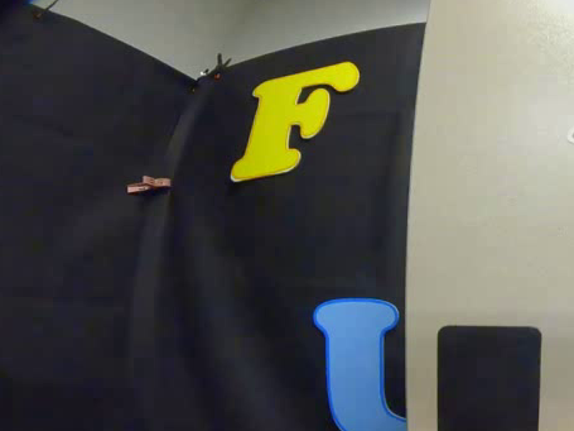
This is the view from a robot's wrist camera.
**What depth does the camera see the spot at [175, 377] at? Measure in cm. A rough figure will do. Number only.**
84

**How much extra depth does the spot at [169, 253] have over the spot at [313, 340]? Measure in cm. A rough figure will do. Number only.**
27

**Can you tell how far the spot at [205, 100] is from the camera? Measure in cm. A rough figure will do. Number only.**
114

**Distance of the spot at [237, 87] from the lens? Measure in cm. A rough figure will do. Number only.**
109

